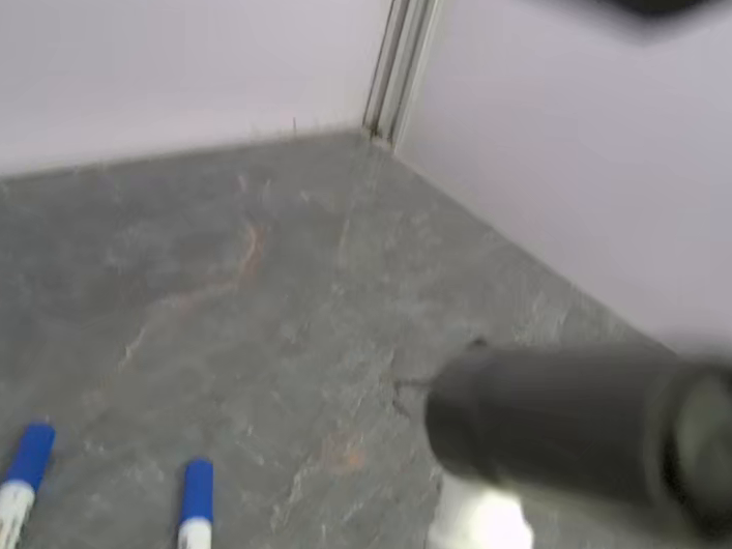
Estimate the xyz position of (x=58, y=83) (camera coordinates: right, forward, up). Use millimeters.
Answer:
(-210, 534, 123)

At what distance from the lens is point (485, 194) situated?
2.380 feet

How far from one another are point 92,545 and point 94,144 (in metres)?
0.340

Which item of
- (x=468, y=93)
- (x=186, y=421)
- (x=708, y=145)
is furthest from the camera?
(x=468, y=93)

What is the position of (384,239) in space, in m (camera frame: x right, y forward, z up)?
(0.019, 0.573, 0.025)

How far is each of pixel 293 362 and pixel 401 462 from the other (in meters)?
0.090

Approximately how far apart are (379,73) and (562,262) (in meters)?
0.274

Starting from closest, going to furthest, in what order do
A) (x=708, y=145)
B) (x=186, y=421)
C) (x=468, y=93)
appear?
1. (x=186, y=421)
2. (x=708, y=145)
3. (x=468, y=93)

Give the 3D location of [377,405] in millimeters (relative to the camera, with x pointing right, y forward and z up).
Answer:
(10, 417, -74)

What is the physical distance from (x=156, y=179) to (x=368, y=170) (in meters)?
0.195

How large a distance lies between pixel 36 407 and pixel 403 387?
197 mm

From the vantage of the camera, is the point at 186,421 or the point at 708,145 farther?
the point at 708,145

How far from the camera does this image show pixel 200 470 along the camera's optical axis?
1.102ft

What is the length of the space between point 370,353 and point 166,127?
0.275 m

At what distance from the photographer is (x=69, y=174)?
531 mm

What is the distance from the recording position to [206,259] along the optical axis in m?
0.490

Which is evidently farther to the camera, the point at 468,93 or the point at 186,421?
the point at 468,93

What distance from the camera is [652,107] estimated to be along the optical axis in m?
0.591

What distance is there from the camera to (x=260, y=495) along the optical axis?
345 millimetres

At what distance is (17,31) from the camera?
0.502 metres

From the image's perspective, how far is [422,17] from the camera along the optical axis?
0.733 m

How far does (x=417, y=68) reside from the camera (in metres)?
0.756
